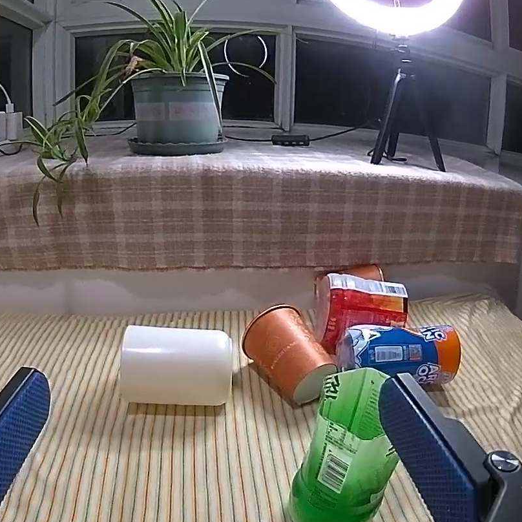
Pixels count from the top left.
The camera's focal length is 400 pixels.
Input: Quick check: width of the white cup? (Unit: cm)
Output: 9.7
